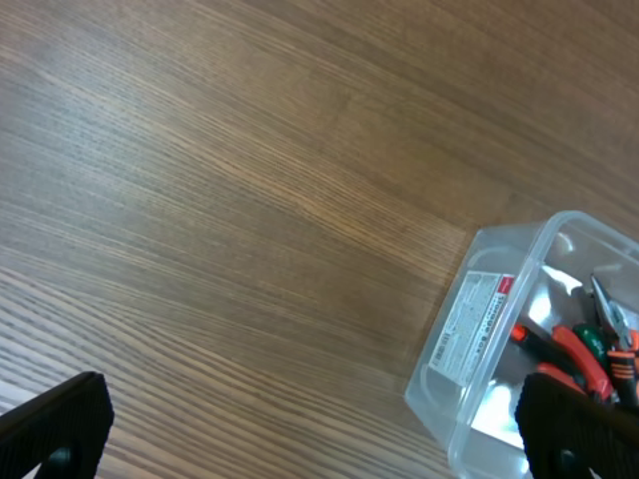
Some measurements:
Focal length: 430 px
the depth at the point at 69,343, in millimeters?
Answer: around 301 millimeters
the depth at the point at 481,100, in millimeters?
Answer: around 367 millimeters
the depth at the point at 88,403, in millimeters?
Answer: around 86 millimeters
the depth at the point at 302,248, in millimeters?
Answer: around 336 millimeters
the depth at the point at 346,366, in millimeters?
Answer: around 346 millimeters
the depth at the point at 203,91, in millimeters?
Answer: around 317 millimeters
